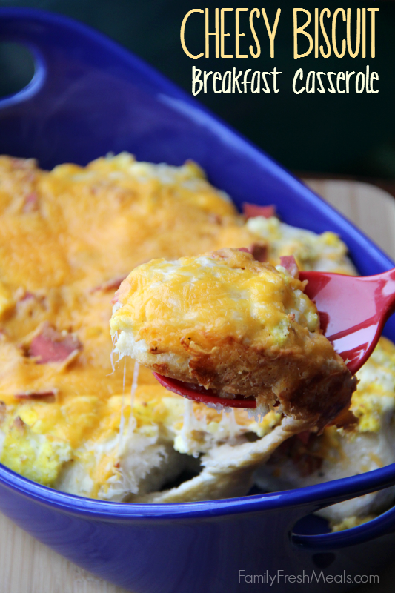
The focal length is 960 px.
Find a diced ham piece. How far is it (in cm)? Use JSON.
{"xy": [53, 345], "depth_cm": 33.5}
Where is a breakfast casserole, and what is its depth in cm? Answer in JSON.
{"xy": [233, 333], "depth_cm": 26.3}
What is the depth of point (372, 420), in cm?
32.3
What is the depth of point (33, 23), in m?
0.42
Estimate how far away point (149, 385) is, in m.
0.33
